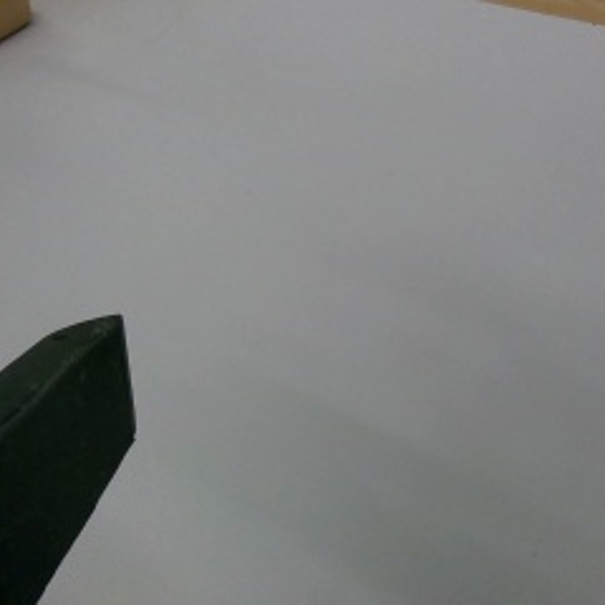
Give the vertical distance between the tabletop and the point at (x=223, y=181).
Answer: It's 0 mm up.
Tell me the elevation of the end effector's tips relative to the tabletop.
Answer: The drop is 66 mm.
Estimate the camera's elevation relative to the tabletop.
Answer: The camera is at 158 mm.
